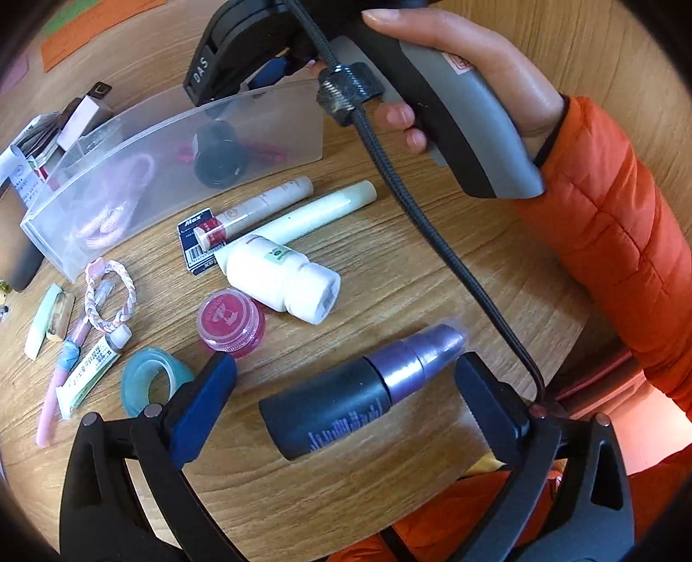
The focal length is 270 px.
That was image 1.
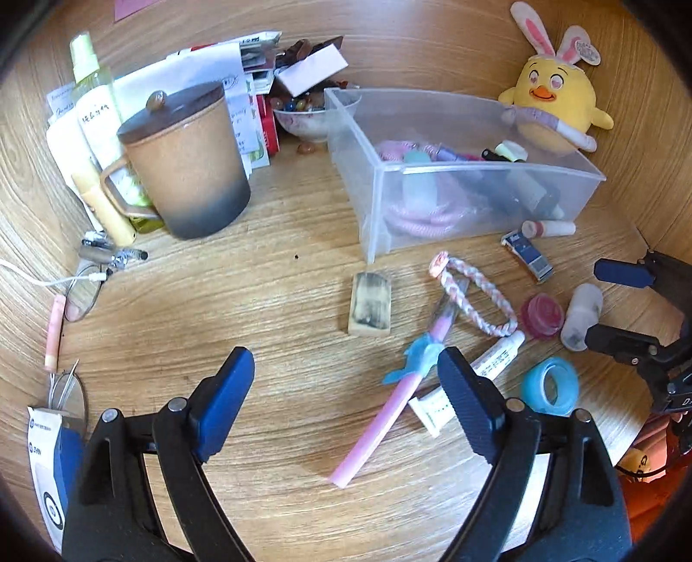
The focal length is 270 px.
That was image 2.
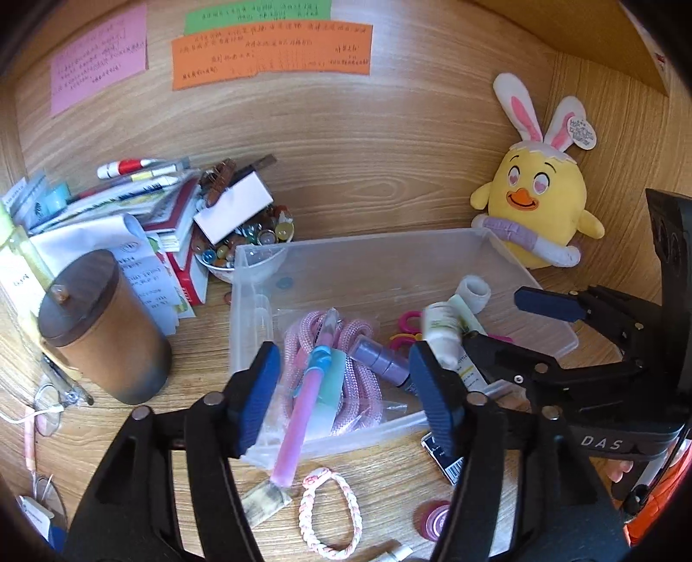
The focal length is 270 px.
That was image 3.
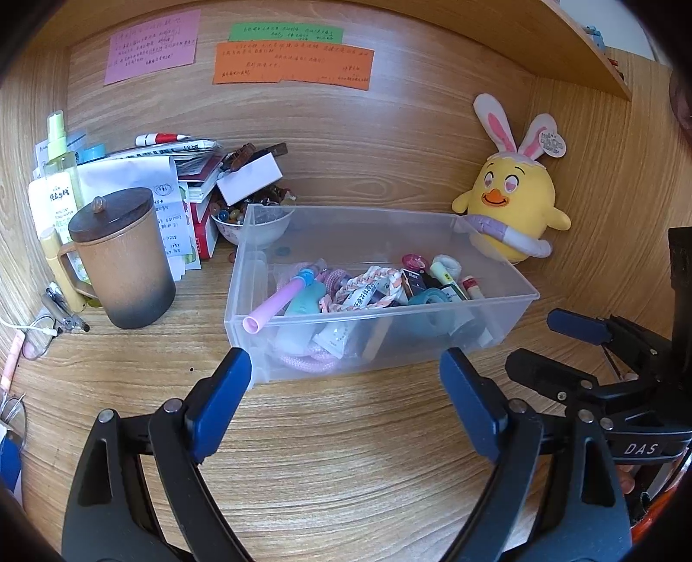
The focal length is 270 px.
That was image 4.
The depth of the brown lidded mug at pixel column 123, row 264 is 6.2 inches.
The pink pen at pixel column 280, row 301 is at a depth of 5.9 inches.
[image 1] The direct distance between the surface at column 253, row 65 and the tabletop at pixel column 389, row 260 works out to 5.3 inches.
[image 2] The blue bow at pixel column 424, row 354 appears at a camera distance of 5.3 inches.
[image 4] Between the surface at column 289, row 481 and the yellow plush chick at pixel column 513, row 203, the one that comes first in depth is the surface at column 289, row 481.
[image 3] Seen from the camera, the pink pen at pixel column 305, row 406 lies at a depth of 4.9 inches.
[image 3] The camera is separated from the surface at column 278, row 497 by 5.1 inches.
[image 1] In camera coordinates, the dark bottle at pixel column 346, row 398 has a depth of 3.4 inches.
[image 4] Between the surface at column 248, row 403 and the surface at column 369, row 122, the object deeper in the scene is the surface at column 369, row 122.
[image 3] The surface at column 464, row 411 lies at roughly 2.7 inches from the camera.
